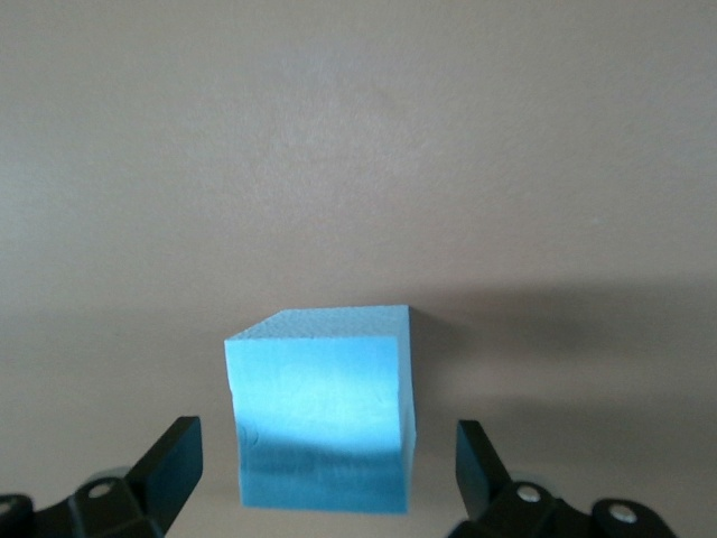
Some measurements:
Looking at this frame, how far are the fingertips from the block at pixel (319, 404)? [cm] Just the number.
3.6
